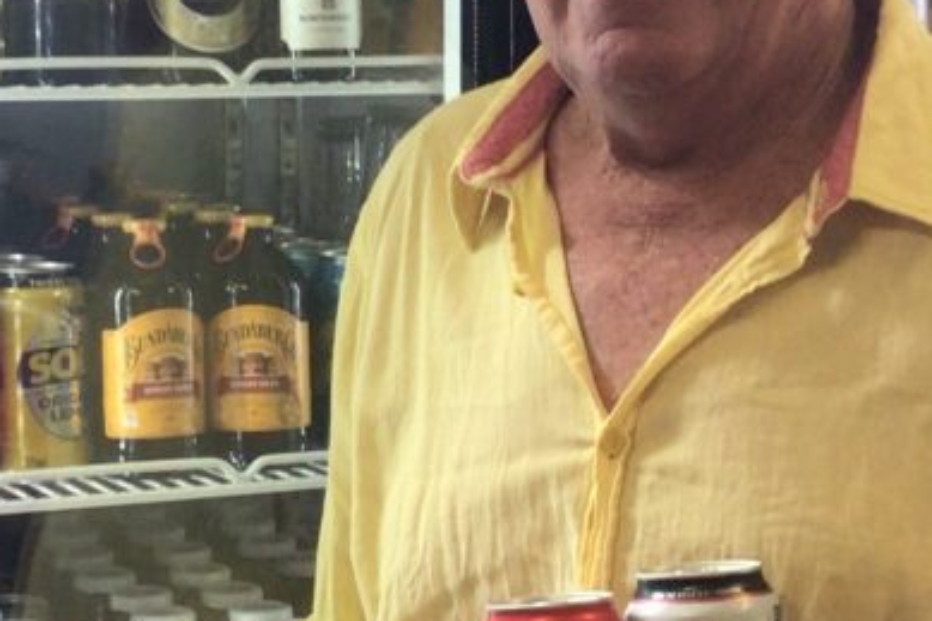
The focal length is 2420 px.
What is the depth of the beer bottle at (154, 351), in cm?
205.9
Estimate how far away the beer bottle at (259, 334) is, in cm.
211.1
